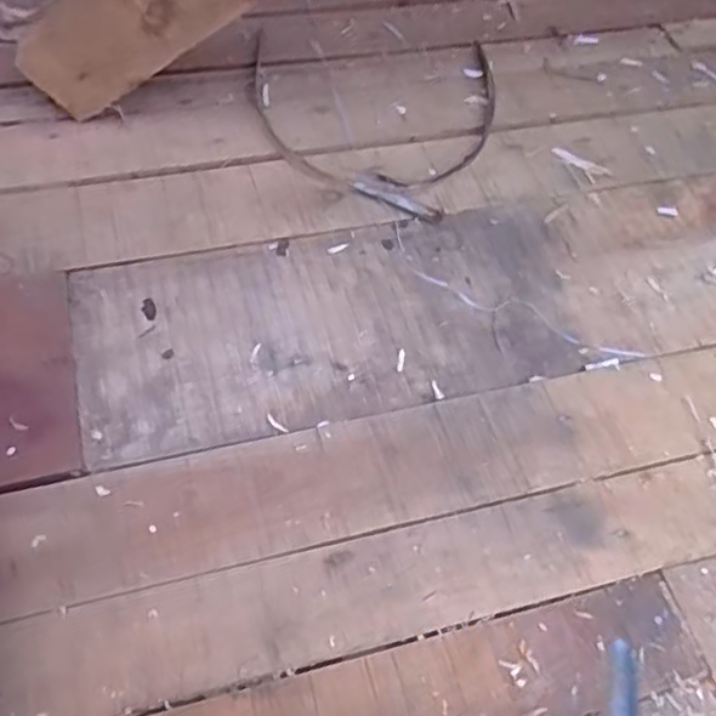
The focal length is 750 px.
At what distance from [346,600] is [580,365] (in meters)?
0.280

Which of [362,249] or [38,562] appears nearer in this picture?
[38,562]

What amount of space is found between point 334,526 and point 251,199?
35.8cm

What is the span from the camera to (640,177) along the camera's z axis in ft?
2.576

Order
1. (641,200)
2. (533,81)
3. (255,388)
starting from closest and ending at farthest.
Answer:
(255,388) < (641,200) < (533,81)

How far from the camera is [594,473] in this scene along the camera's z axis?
567 millimetres

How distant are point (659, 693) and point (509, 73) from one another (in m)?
0.676

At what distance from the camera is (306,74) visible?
84.5cm

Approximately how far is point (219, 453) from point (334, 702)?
195 mm

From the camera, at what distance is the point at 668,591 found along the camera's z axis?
0.516m

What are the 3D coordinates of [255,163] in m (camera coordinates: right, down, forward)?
(-0.104, -0.198, 0.761)

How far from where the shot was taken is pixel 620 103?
86.6cm

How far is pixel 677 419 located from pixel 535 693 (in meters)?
0.251

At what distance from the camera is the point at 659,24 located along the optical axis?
0.973 metres

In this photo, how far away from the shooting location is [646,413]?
1.962ft

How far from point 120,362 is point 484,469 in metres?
0.300

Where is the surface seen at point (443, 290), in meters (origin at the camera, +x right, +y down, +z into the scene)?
(0.076, -0.060, 0.669)

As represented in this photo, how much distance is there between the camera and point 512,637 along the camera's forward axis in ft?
1.607

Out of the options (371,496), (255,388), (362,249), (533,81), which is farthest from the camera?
(533,81)

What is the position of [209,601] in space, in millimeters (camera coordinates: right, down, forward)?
(-98, 160, 493)

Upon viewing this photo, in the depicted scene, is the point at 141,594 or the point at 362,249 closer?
the point at 141,594

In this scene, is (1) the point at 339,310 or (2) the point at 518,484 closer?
(2) the point at 518,484

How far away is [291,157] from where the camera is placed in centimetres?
76.3
